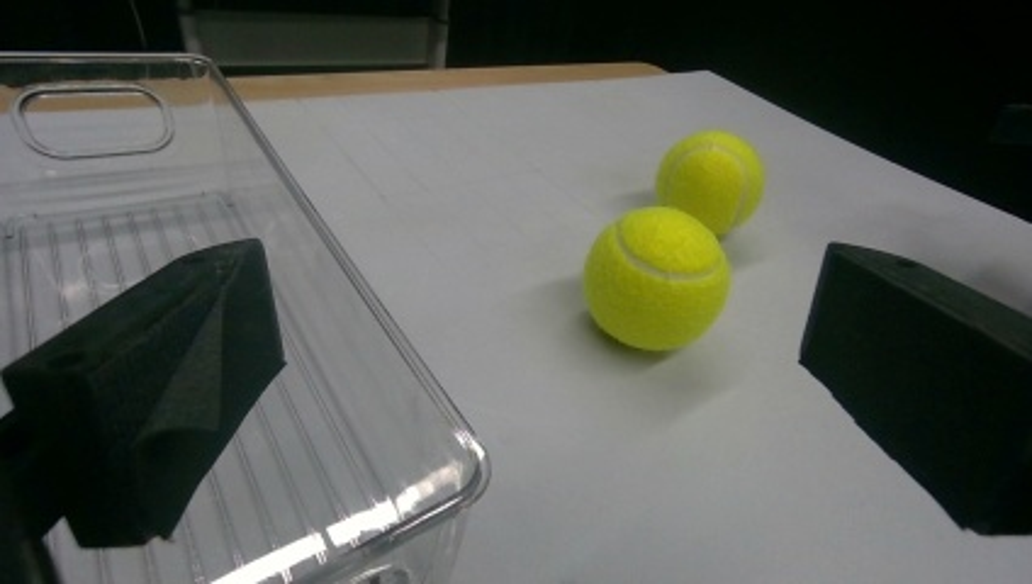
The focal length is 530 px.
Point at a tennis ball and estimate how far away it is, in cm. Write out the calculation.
Location: (658, 271)
Edges: (592, 247), (718, 310)
Apparent size = √((718 - 592)² + (310 - 247)²) = 141 px
True size ≈ 6.2 cm
Distance = focal length × true size / apparent size = 530 × 6.2 / 141 = 23.3 cm
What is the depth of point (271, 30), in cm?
144.0
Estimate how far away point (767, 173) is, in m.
0.47
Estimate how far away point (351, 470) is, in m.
0.18
